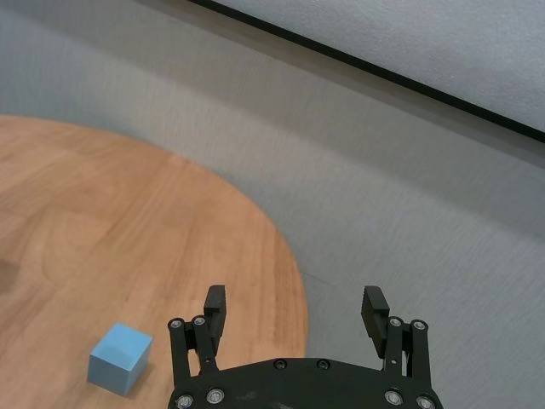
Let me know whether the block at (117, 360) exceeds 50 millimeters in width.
no
